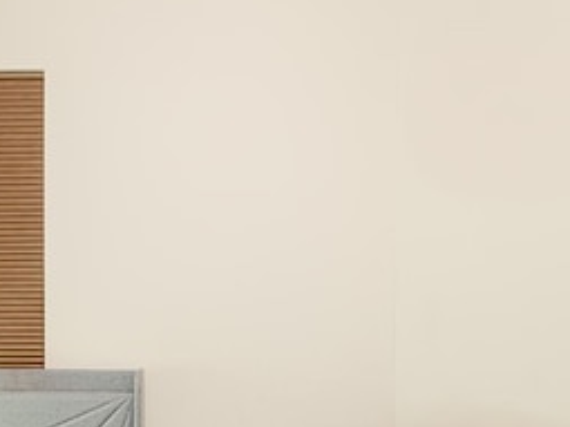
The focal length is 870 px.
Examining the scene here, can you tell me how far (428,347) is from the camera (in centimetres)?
335

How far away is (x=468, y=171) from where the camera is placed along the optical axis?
3352 mm

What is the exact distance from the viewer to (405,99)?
350 cm

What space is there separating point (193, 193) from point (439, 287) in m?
0.98

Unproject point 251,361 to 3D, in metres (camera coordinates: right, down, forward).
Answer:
(-0.13, 0.57, 3.36)

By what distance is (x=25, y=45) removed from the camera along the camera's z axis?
3403 millimetres

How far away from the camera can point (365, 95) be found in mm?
3516

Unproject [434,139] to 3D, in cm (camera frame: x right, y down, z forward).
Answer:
(53, -26, 343)

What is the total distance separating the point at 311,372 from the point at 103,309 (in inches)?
32.9

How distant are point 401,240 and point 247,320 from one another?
2.14 feet

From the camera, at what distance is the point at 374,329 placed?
341 cm

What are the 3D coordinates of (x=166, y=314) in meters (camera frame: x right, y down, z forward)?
(-0.46, 0.39, 3.35)

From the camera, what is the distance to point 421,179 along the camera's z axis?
3.44 m

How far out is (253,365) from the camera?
336 cm

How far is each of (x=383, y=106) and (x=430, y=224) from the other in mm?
489

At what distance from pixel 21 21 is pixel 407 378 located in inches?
79.7

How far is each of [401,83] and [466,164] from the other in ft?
1.35

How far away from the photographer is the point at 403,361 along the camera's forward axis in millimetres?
3389
